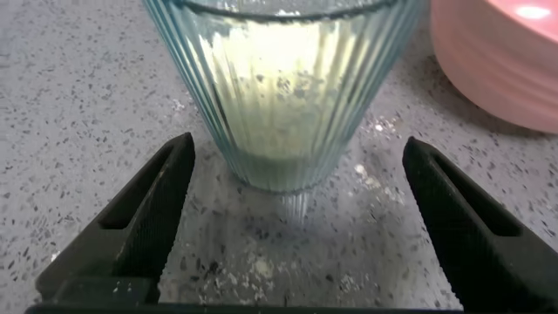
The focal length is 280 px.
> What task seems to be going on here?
Picking up or placing a cup
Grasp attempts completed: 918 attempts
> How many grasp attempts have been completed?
918 grasp attempts have been completed.
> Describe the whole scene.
A clear, bluish ribbed cup that narrows toward its base stands on a grey speckled surface. Two black gripper fingers reach in from the bottom of the view, one on each side of the cup. Part of a smooth, rounded pink object is visible at the upper right.
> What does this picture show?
A ribbed, see-through cup stands on a speckled grey surface between two black gripper fingers, with a rounded pink object to the right.
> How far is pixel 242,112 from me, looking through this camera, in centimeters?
8.7
